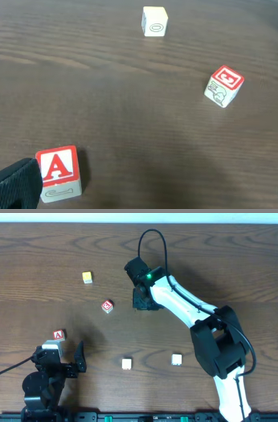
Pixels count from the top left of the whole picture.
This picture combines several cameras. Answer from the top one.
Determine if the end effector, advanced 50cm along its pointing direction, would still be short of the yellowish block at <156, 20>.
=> No.
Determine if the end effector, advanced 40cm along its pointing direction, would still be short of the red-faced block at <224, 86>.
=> No.
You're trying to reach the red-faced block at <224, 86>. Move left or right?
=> Right.
